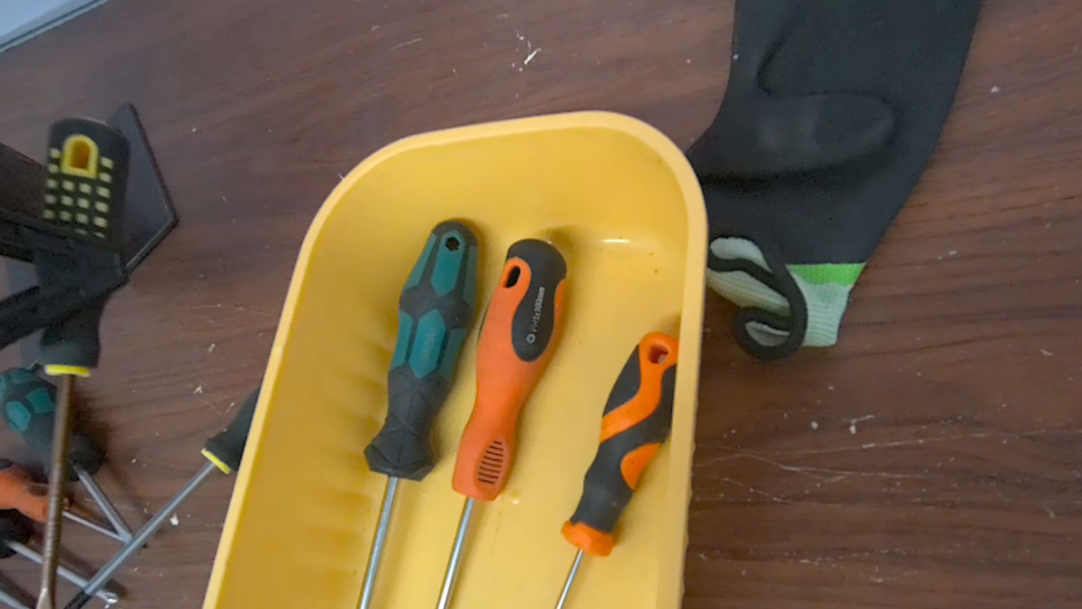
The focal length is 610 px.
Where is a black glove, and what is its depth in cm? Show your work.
Location: (849, 28)
Endpoints: (733, 56), (943, 123)
Size in the image = sqrt((943 - 733)**2 + (123 - 56)**2) = 220 px
Physical size ~ 8.6 cm
Depth = focal length * physical size / size in the image = 610 * 8.6 / 220 = 23.8 cm
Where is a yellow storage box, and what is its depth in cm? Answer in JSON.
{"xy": [577, 180], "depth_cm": 24.0}
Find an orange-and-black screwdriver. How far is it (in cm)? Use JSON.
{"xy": [517, 338], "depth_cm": 24.6}
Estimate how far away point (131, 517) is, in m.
0.35
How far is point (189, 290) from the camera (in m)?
0.39
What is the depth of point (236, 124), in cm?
42.7
